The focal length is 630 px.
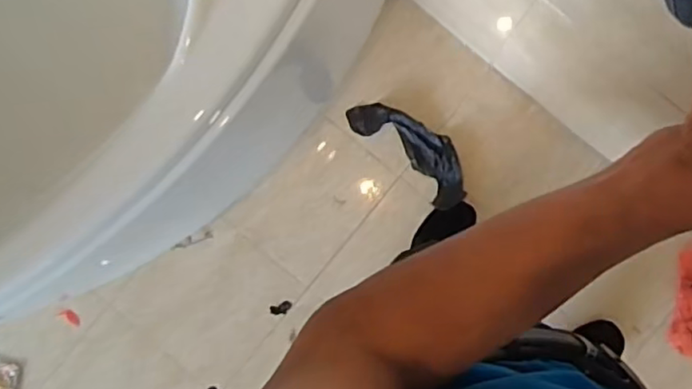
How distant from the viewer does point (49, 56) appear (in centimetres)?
191.1

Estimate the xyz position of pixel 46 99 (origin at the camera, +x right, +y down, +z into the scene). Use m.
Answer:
(-0.851, -0.276, 1.881)

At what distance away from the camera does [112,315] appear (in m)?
1.29

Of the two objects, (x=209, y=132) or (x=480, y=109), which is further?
(x=480, y=109)

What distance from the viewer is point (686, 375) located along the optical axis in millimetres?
1193

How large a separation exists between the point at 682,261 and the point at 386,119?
0.65 m

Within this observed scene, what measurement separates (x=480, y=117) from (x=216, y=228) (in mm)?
572

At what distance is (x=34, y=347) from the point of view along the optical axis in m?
1.24

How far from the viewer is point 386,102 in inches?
51.06

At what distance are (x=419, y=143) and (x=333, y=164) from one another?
0.18 meters

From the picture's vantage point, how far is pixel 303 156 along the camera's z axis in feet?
4.25

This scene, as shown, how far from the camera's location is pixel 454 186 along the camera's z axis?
1.25m

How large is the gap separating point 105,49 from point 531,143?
1395mm

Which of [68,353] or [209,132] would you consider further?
[68,353]

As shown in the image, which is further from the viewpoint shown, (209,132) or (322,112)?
(322,112)

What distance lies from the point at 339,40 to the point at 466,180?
37.1 cm

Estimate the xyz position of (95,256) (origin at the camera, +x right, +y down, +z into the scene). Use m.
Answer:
(-0.446, 0.109, 1.187)

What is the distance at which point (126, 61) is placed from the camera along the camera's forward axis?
2.09 metres

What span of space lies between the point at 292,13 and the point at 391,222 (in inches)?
22.61

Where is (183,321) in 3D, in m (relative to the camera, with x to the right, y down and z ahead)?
(-0.315, 0.247, 1.285)

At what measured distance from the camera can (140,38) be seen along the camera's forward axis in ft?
6.81
